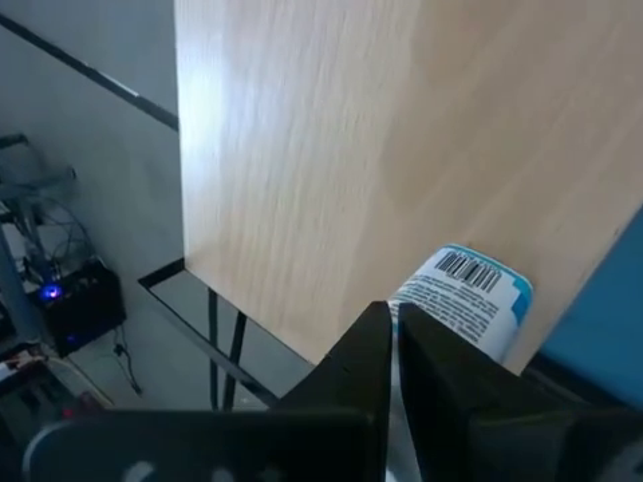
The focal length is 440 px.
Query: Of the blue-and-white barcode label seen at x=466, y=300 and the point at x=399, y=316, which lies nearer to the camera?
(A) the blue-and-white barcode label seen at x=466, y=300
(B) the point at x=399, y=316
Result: B
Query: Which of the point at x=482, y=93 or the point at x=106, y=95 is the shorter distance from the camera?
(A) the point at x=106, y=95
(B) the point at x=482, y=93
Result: B
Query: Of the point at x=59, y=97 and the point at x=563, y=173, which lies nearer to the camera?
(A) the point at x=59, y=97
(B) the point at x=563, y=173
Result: B
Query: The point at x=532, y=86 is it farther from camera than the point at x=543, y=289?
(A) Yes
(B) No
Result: B
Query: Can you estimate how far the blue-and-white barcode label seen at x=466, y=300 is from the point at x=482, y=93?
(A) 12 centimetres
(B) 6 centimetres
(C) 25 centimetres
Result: B
